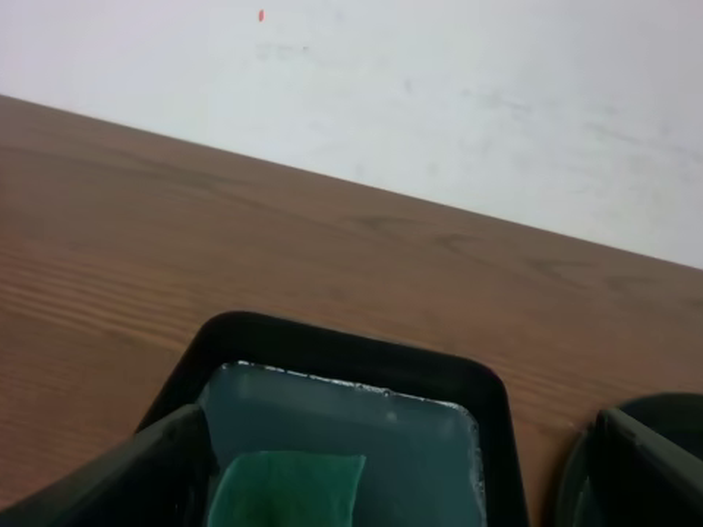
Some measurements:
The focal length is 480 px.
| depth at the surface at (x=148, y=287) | 37.8 centimeters. |
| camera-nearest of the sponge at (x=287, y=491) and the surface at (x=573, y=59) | The sponge at (x=287, y=491). |
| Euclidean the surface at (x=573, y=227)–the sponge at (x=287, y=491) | 50.6 centimeters. |
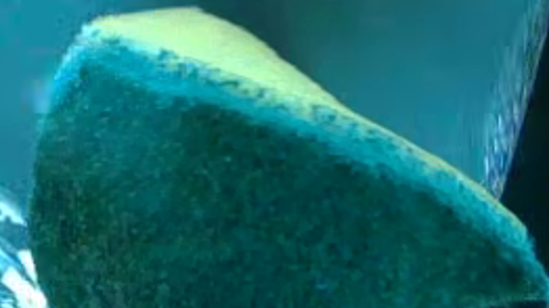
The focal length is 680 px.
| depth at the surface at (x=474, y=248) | 8.6 centimeters. |
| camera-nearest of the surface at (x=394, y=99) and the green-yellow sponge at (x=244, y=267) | The green-yellow sponge at (x=244, y=267). |
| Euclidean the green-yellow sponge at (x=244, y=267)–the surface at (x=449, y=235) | 2.6 centimeters. |
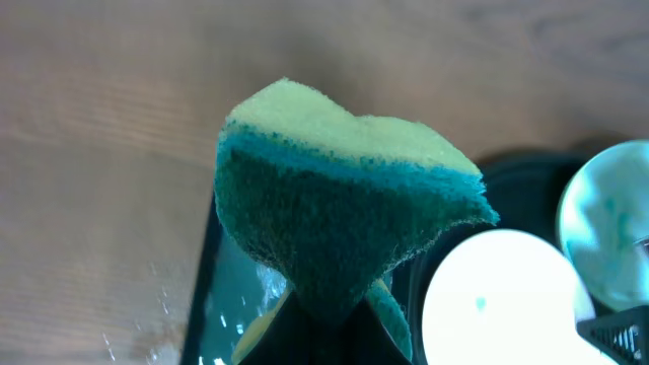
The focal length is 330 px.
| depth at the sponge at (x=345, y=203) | 6.4 centimeters. |
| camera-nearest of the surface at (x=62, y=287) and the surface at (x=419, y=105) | The surface at (x=62, y=287). |
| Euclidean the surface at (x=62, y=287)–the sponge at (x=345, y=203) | 35.7 centimeters. |
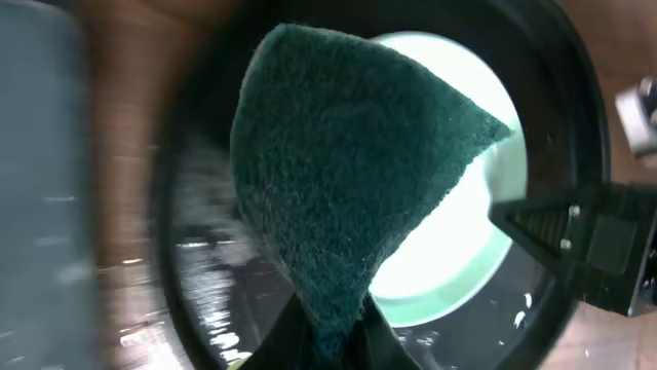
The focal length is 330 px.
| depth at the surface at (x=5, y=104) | 14.8 centimeters. |
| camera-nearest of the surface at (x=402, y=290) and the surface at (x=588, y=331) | The surface at (x=402, y=290). |
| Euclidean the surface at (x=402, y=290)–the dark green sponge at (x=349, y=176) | 19.6 centimeters. |
